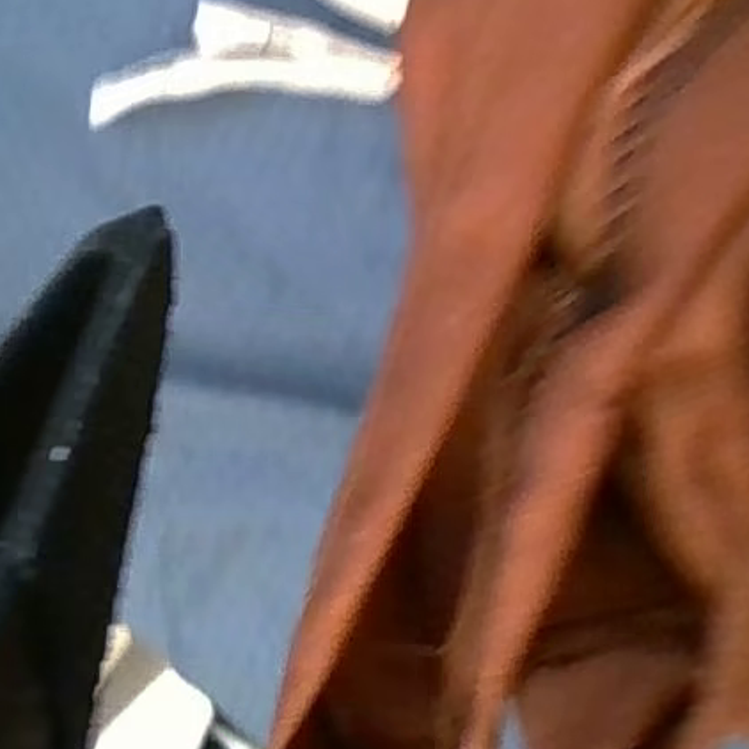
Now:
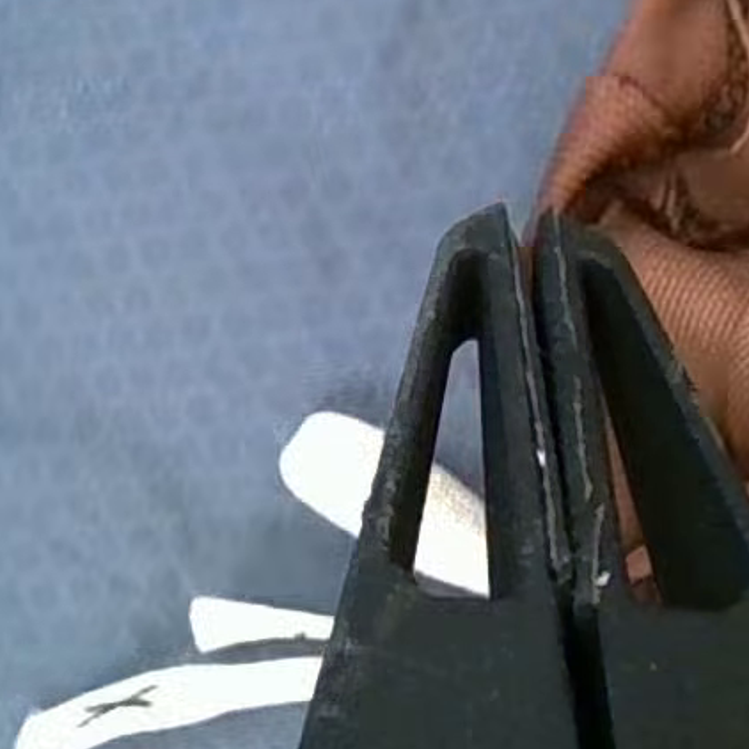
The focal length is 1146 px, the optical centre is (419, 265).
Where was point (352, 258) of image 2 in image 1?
out of view
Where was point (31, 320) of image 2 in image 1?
out of view
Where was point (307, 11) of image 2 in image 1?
out of view
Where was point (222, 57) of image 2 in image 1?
out of view
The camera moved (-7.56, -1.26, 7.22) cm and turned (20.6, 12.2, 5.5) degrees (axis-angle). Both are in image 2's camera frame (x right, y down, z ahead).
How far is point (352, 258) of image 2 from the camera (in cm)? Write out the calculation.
Match in image 1: out of view, so can't triangulate
Depth: about 19.8 cm
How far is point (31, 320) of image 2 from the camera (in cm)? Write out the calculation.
Match in image 1: out of view, so can't triangulate
Depth: about 20.9 cm
